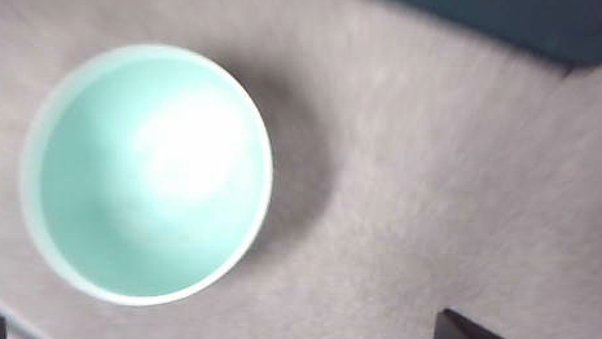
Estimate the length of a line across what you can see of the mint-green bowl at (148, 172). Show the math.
Real span: about 12.3 cm
Edges: (146, 45), (146, 304)
Span in the image = 304 - 45 = 259 px
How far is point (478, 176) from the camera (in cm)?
28.7
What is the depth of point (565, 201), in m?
0.28
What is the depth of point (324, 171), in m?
0.31
